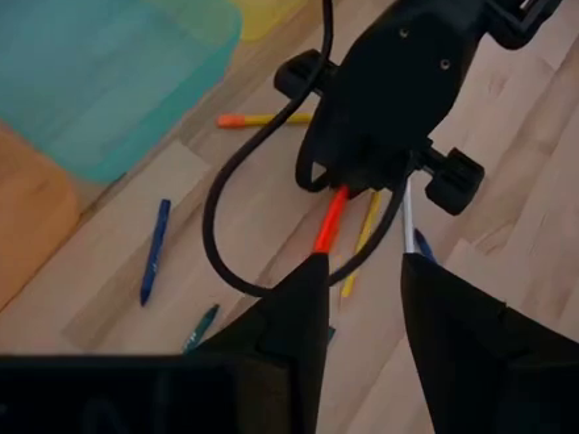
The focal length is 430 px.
1. With depth held fixed, what translation aligns the gripper with the yellow bin located at x=269, y=0?
a: 7.7 cm right, 10.1 cm up
b: 7.7 cm left, 10.1 cm down
c: 7.7 cm right, 10.1 cm down
d: 7.7 cm left, 10.1 cm up
d
2. What lateral offset do the fingertips have to make up to be aligned with the dark pen located at x=151, y=267?
a: 15.7 cm right
b: 15.7 cm left
b
3. Would the yellow bin located at x=269, y=0 remain out ahead of the end effector after it moves 80 cm forward?
a: Yes
b: No
b
4. Would moving the gripper 10 cm in its pointing direction leave it still before the dark pen located at x=151, y=267?
a: Yes
b: No
a
